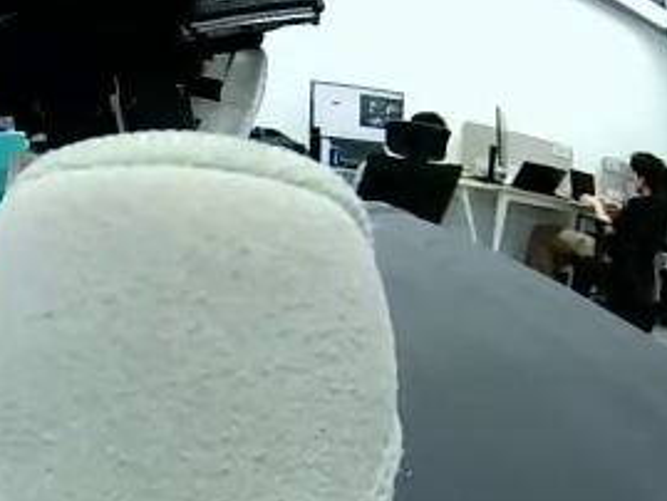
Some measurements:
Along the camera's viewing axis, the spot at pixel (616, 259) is 2.8 m out.
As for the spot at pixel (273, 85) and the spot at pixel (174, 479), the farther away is the spot at pixel (273, 85).
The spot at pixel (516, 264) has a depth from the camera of 0.7 m.
